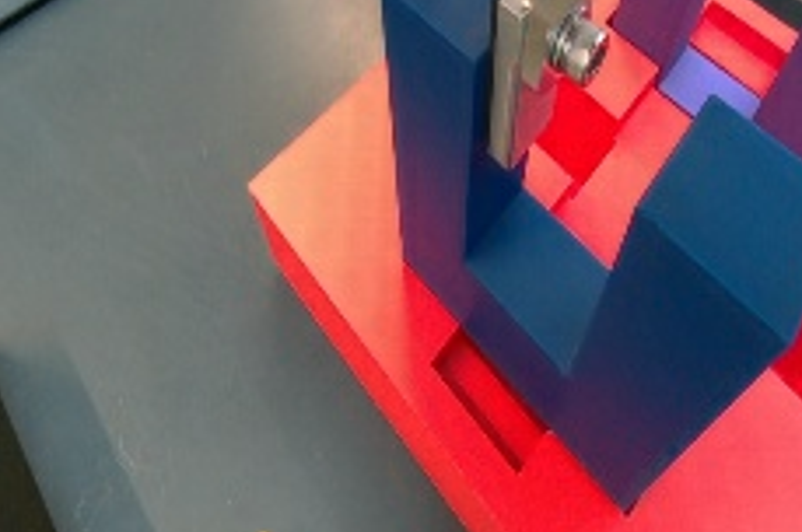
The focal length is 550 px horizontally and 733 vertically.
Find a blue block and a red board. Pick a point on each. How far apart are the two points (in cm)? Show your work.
Blue block: at (723, 260), depth ≈ 10.4 cm
Red board: at (775, 523), depth ≈ 17.3 cm
Difference in the image plane ≈ 8.8 cm
Depth difference = 17.3 − 10.4 = 6.9 cm
Distance = √(difference in the image plane² + depth difference²) = √(8.8² + 6.9²) = 11.2 cm
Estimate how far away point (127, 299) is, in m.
0.262
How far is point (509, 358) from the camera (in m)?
0.189
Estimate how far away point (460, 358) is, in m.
0.206
